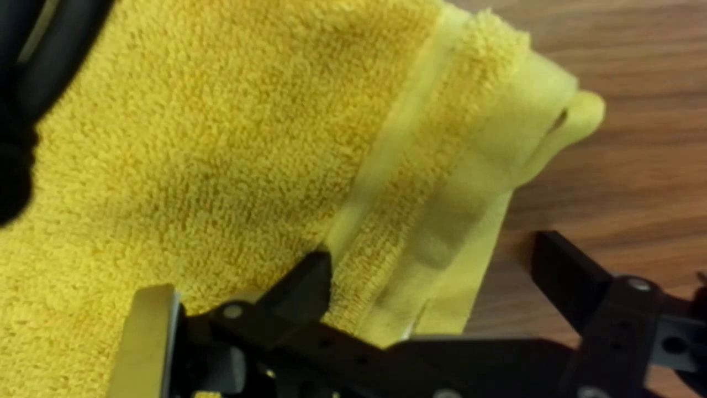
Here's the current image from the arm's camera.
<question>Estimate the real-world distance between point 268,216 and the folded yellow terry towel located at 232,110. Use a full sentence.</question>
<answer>Measured in 3D, the distance from point 268,216 to the folded yellow terry towel located at 232,110 is 3.9cm.</answer>
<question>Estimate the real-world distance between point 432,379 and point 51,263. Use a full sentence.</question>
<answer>Measured in 3D, the distance from point 432,379 to point 51,263 is 15.0cm.</answer>
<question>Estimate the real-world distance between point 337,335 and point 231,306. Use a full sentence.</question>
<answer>Measured in 3D, the distance from point 337,335 to point 231,306 is 3.9cm.</answer>
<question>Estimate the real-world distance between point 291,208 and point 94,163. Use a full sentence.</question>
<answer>Measured in 3D, the distance from point 291,208 to point 94,163 is 6.9cm.</answer>
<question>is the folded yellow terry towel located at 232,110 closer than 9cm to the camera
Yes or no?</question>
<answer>No.</answer>
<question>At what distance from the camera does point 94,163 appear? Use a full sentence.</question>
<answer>Point 94,163 is at a depth of 14.1cm.</answer>
